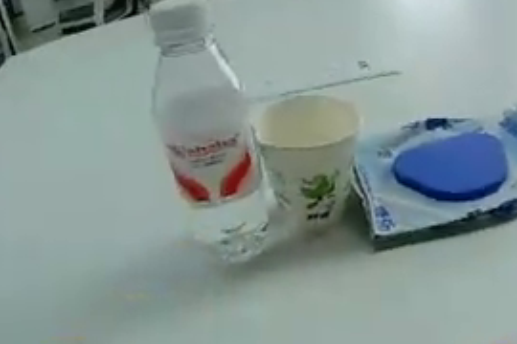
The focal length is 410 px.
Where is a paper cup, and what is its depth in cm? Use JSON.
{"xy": [305, 159], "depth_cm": 24.4}
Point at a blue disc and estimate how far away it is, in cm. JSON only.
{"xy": [452, 172], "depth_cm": 30.9}
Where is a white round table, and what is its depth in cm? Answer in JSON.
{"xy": [41, 245], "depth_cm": 31.0}
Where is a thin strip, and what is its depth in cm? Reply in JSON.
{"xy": [318, 83], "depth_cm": 47.8}
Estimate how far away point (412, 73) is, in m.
0.482
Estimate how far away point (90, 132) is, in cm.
45.4
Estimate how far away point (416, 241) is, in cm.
27.6
